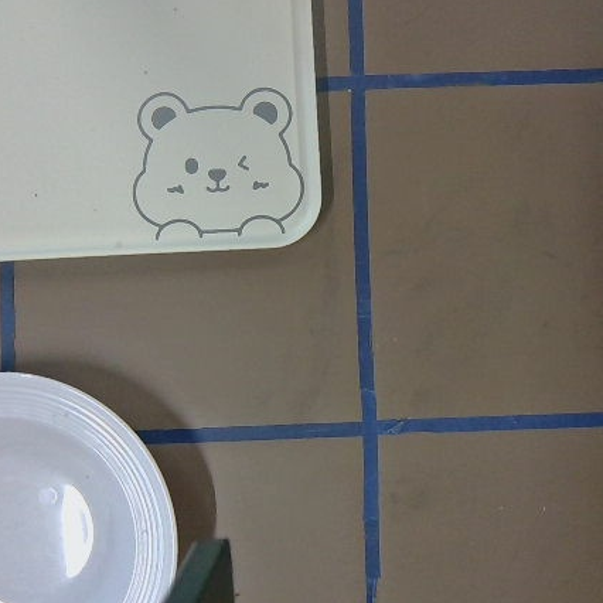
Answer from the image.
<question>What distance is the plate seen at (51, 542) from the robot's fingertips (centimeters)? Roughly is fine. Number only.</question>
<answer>38</answer>
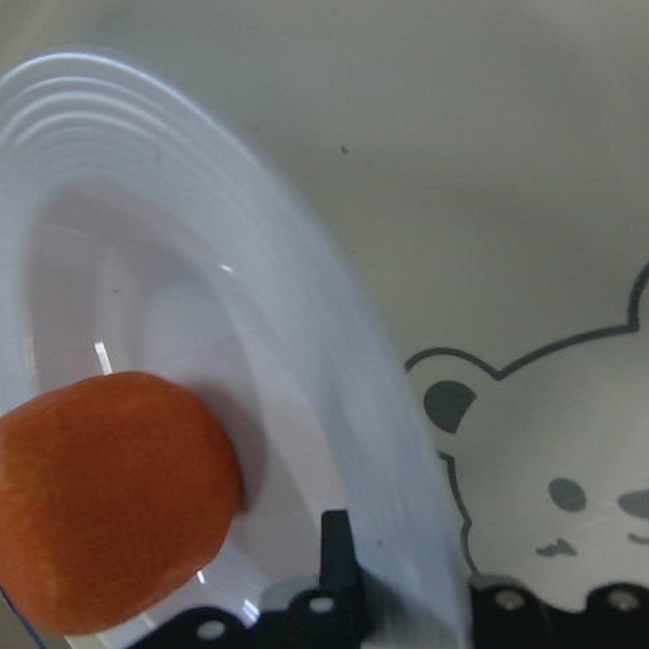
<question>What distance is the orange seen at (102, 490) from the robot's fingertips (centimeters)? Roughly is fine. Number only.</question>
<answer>7</answer>
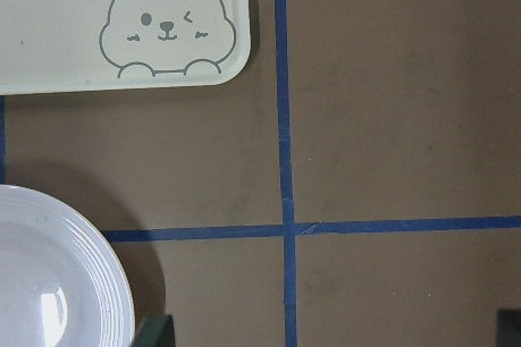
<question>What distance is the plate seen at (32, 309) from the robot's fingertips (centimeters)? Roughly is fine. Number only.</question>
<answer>38</answer>
